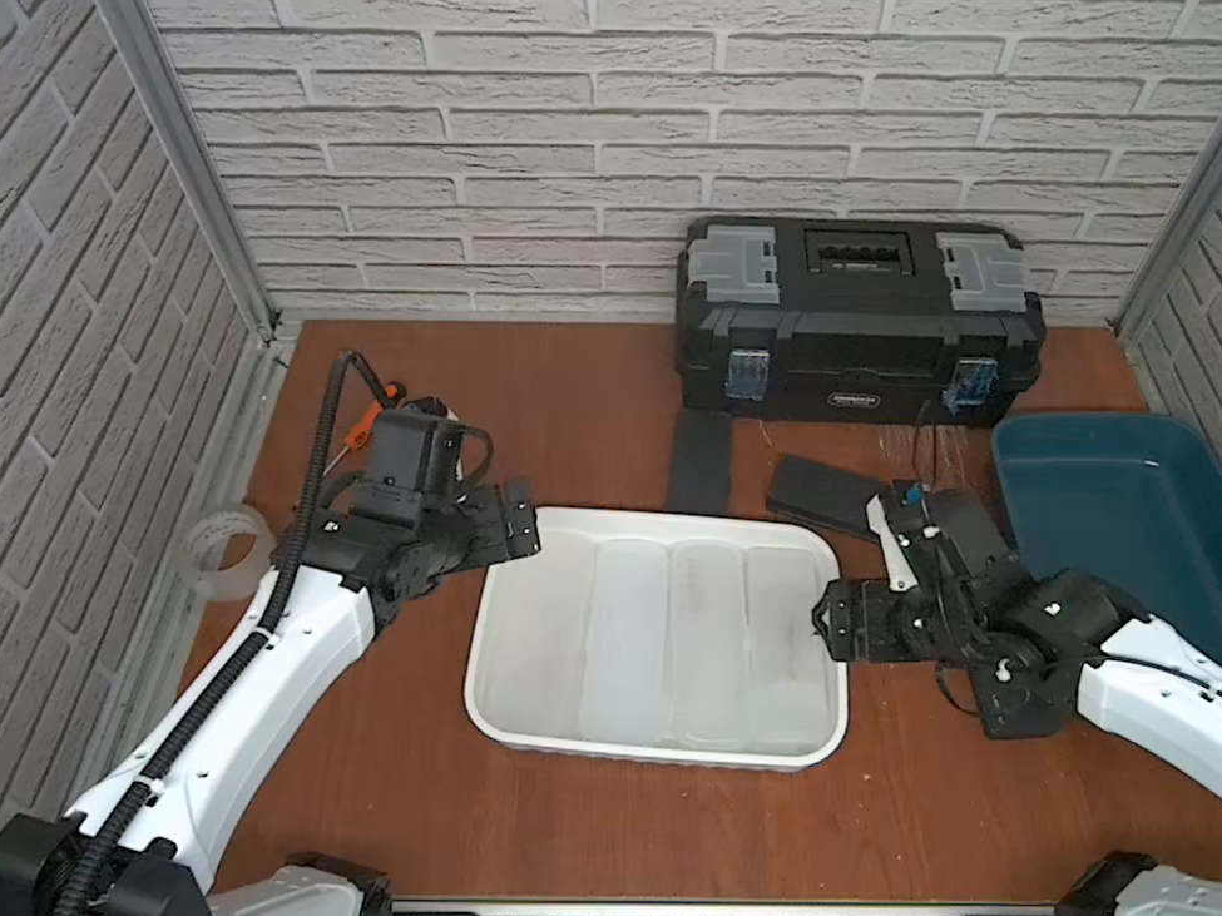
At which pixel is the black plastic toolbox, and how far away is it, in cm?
(781, 317), 99.8 cm
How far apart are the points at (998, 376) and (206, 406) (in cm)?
95.2
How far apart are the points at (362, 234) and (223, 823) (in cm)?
85.8
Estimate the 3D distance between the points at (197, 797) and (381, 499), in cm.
23.2
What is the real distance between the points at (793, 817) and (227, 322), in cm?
92.4
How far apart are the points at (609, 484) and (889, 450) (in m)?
0.341
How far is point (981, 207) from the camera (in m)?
1.135
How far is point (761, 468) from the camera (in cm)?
108.9
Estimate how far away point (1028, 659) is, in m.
0.564
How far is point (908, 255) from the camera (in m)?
1.058
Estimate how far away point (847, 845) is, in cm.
82.2
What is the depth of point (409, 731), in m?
0.891
